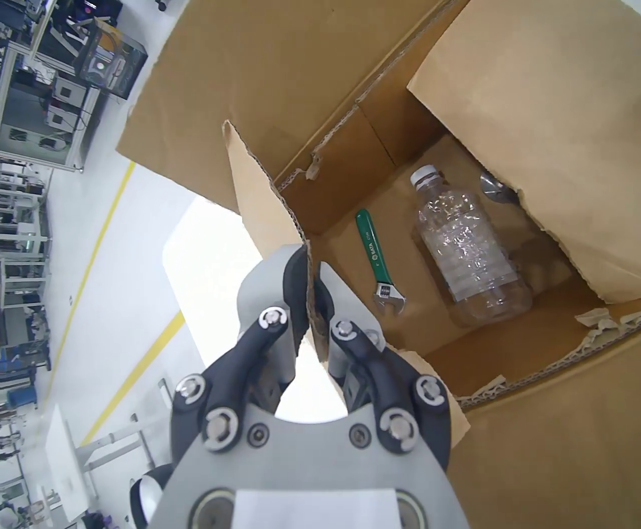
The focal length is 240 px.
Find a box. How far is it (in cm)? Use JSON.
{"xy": [312, 99], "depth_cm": 18.8}
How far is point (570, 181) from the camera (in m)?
0.14
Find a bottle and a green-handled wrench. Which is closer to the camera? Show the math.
Bottle: pixel (488, 291), depth: about 24.1 cm
Green-handled wrench: pixel (386, 292), depth: about 32.7 cm
Compare the depths: 24.1 < 32.7
Closer: bottle
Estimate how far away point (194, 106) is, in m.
0.17
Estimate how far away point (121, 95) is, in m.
2.01
